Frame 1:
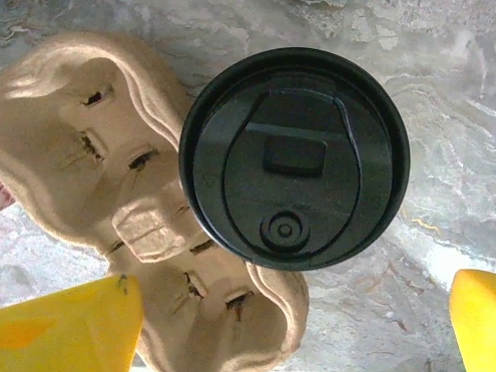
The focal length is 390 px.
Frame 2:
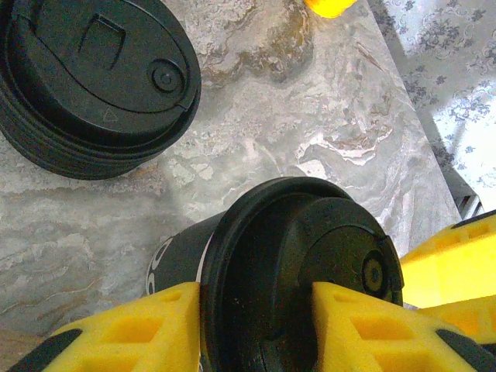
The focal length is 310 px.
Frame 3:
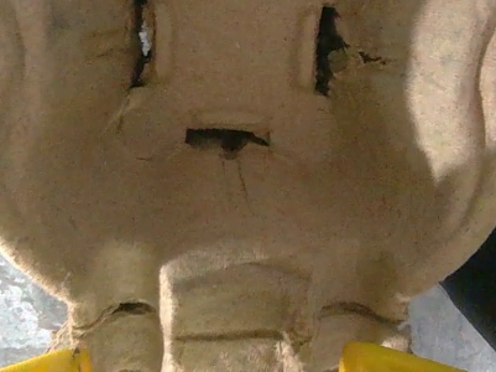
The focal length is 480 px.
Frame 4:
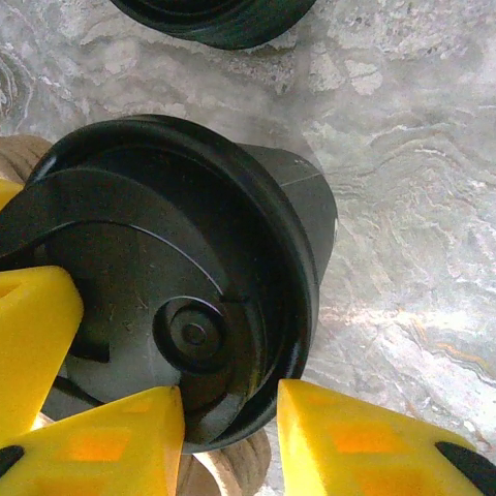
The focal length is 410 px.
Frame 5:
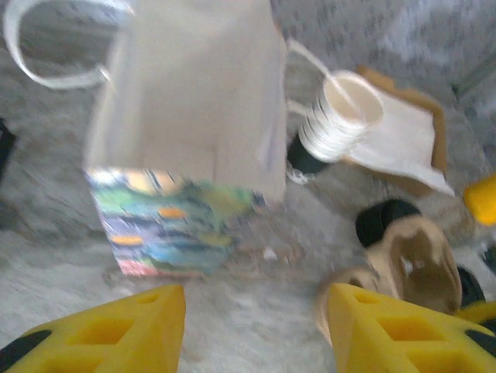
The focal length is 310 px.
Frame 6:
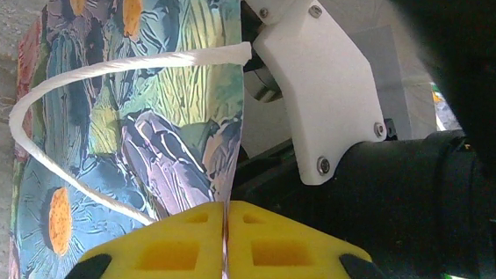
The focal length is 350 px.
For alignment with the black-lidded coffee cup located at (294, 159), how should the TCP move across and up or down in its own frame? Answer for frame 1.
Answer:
Left by 0 millimetres and up by 8 millimetres.
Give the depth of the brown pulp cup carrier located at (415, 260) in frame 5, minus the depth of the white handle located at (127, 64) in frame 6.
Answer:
223 millimetres.
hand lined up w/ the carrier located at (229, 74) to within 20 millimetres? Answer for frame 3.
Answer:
No.
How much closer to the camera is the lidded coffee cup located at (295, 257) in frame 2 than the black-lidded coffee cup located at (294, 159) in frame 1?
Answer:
50 millimetres.
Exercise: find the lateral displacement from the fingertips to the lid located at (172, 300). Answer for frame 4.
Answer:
Left by 12 millimetres.
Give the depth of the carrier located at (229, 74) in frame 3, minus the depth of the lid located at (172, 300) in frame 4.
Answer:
40 millimetres.
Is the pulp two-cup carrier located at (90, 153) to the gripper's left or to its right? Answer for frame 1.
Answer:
Left.
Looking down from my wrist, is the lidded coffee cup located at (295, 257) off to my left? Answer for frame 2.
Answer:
No.
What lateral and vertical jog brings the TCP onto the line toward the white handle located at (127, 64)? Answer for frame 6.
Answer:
Left by 34 millimetres and up by 28 millimetres.
